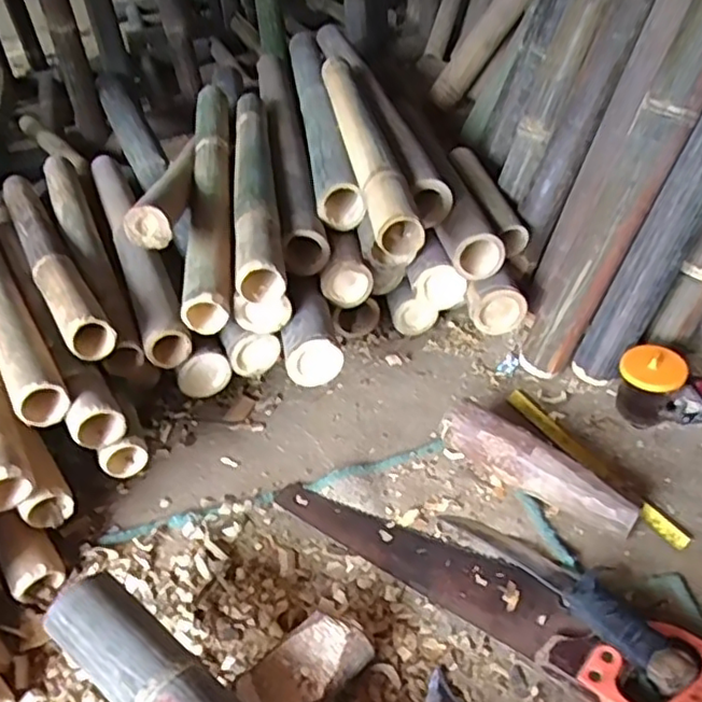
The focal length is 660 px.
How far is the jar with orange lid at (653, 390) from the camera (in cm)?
87.6
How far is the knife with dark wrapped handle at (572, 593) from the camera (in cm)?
70.6
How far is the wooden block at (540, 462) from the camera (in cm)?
80.8
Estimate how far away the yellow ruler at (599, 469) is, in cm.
85.0
